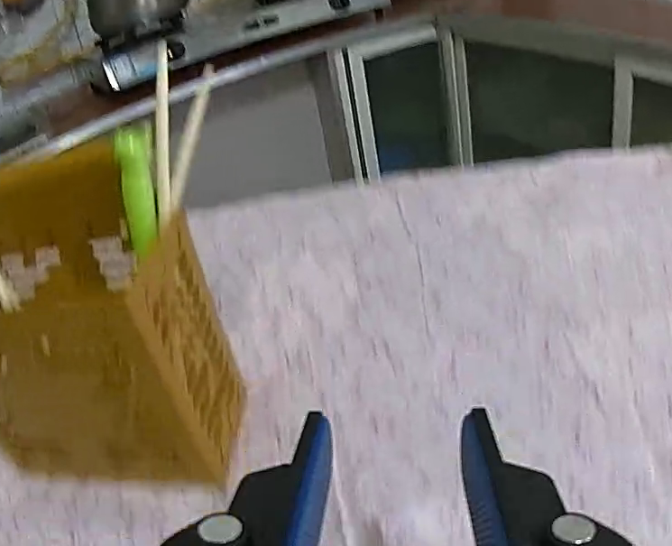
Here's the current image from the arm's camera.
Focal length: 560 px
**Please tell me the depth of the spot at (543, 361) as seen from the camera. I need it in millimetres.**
It's about 305 mm away.

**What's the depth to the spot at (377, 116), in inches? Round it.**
It's roughly 53 in from the lens.

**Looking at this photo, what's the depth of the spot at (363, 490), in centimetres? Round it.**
26 cm, roughly.

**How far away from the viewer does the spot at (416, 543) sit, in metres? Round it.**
About 0.23 m from the camera.

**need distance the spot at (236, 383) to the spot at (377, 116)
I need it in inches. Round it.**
45 in or so.

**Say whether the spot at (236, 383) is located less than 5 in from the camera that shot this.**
no

